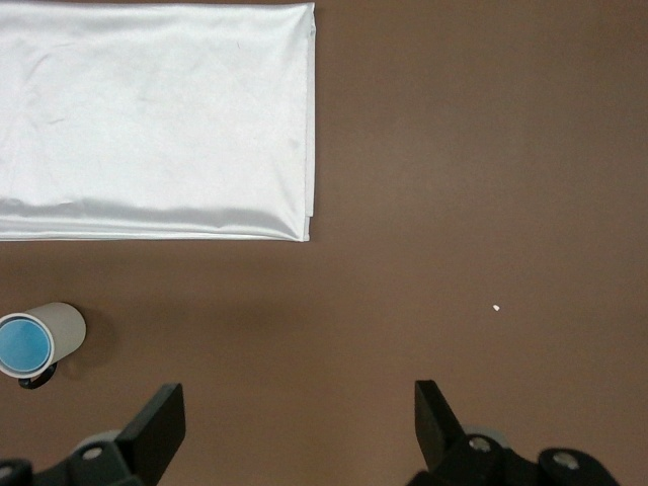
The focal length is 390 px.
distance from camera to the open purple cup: No open purple cup in this image.
range the point at (538,70) to the blue cup near (24,343): 84.4 cm.
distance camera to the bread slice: Can't see any bread slice.
mug visible: Yes.
